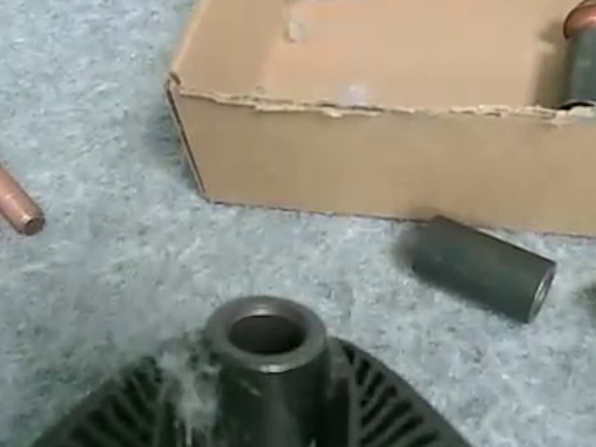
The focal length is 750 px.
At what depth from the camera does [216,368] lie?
110mm

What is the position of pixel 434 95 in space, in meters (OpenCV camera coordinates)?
(0.046, -0.043, 0.252)

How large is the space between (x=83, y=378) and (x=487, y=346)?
108 millimetres

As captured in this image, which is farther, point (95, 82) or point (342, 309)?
point (95, 82)

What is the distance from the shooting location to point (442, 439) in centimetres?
9.9

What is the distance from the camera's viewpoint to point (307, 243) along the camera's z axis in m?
0.22

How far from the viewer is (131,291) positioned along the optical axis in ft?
0.72

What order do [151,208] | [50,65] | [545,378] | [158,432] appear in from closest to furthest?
1. [158,432]
2. [545,378]
3. [151,208]
4. [50,65]

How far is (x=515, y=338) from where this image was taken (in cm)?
19.6

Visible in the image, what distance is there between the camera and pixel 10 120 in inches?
10.78

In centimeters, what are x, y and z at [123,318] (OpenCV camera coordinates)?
(-5.0, 2.7, 21.5)

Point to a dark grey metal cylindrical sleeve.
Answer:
(258, 444)

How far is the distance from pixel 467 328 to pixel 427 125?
5.5cm

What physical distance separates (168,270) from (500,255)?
3.78 inches

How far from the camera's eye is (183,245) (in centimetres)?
22.8

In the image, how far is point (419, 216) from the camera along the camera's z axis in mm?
220

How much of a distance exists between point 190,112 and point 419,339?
0.09 m

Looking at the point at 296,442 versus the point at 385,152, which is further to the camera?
the point at 385,152
